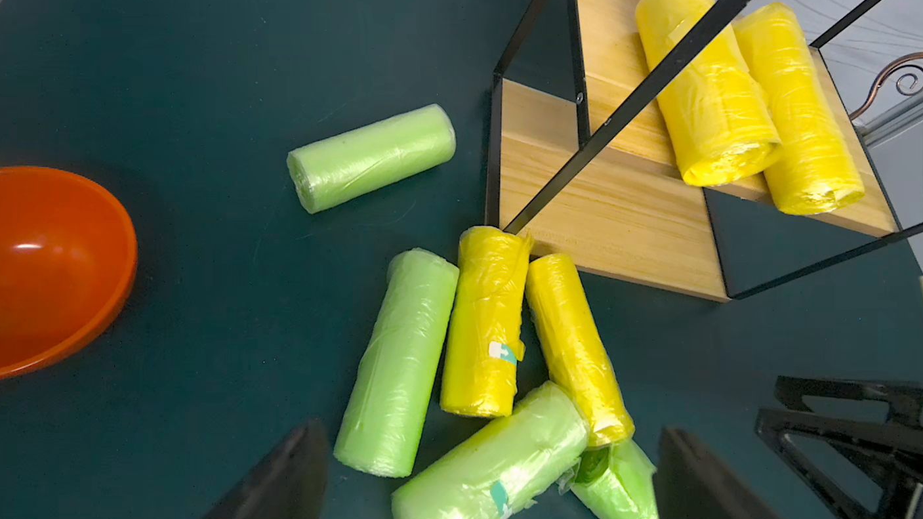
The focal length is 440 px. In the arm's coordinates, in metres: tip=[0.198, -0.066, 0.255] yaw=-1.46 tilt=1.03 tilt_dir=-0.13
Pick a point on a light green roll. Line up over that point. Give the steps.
Light green roll: pixel (379, 153)
Going straight down, the gripper lands at: (365, 469)
Error right in the image ≈ -0.018 m, ignoring height (the point only appears right of the landing spot because of the viewpoint)
Error up in the image ≈ 0.212 m
Image right, in the arm's axes = (cos(yaw), sin(yaw)) = (cos(-1.46), sin(-1.46)) = (0.111, -0.994)
Image up, in the arm's axes = (-sin(yaw), cos(yaw)) = (0.994, 0.111)
Move = error right × image right + error up × image up = -0.018 × (0.111, -0.994) + 0.212 × (0.994, 0.111) = (0.209, 0.041) m
New position = tip + move = (0.198, -0.066) + (0.209, 0.041) = (0.407, -0.025) m
Length of the move = √(0.209² + 0.041²) = 0.213 m
Lined up already (within 0.02 m)? 0.213 ≥ 0.02, so no
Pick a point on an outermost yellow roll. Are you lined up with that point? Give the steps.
Outermost yellow roll: pixel (580, 369)
Going straight down, the gripper lands at: (365, 469)
Error right in the image ≈ 0.149 m
Error up in the image ≈ 0.061 m
Image right, in the arm's axes = (cos(yaw), sin(yaw)) = (cos(-1.46), sin(-1.46)) = (0.111, -0.994)
Image up, in the arm's axes = (-sin(yaw), cos(yaw)) = (0.994, 0.111)
Move = error right × image right + error up × image up = 0.149 × (0.111, -0.994) + 0.061 × (0.994, 0.111) = (0.077, -0.141) m
New position = tip + move = (0.198, -0.066) + (0.077, -0.141) = (0.275, -0.207) m
Length of the move = √(0.077² + (-0.141)²) = 0.161 m
Lined up (within 0.02 m)? 0.161 ≥ 0.02, so no
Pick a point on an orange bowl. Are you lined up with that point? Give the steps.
Orange bowl: pixel (3, 257)
Going straight down, the gripper lands at: (365, 469)
Error right in the image ≈ -0.220 m
Error up in the image ≈ 0.102 m
Image right, in the arm's axes = (cos(yaw), sin(yaw)) = (cos(-1.46), sin(-1.46)) = (0.111, -0.994)
Image up, in the arm's axes = (-sin(yaw), cos(yaw)) = (0.994, 0.111)
Move = error right × image right + error up × image up = -0.220 × (0.111, -0.994) + 0.102 × (0.994, 0.111) = (0.077, 0.230) m
New position = tip + move = (0.198, -0.066) + (0.077, 0.230) = (0.275, 0.164) m
Length of the move = √(0.077² + 0.230²) = 0.243 m
Lined up (within 0.02 m)? 0.243 ≥ 0.02, so no
